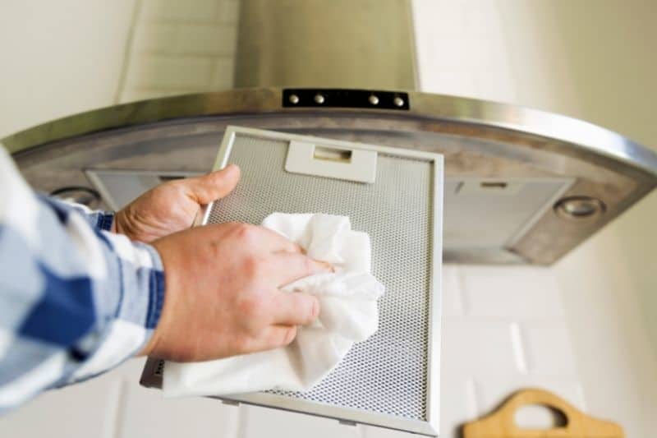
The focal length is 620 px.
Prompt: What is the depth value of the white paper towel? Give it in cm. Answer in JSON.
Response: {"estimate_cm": 47.7}

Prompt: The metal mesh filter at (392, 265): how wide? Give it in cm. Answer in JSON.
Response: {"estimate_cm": 19.7}

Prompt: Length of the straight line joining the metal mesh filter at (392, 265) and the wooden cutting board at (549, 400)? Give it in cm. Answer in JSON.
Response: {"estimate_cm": 50.0}

